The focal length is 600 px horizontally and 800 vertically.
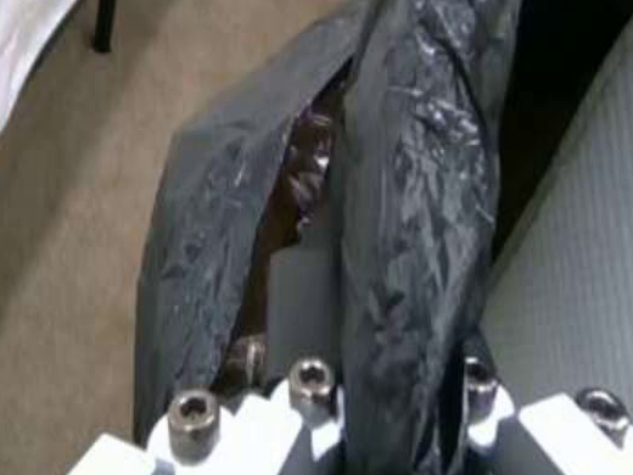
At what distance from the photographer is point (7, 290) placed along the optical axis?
657 mm

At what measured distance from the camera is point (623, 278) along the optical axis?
191mm

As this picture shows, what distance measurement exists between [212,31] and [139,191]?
1.010 feet

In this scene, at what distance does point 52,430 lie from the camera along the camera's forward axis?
0.61 meters

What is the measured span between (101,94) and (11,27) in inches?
20.18

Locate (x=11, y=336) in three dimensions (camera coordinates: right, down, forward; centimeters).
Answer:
(-33.2, 8.1, 63.5)

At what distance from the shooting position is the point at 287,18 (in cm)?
111.3

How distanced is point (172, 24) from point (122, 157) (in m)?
0.24

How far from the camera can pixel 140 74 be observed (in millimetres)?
888

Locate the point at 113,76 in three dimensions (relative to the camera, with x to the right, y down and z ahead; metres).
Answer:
(-0.298, -0.178, 0.864)

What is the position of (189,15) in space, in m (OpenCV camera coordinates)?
(-0.216, -0.281, 0.997)

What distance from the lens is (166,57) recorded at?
926mm

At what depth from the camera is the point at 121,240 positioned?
74.9 cm

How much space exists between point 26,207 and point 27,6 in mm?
400

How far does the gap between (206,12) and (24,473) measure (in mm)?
644

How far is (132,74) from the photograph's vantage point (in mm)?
880

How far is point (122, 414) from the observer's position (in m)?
0.65
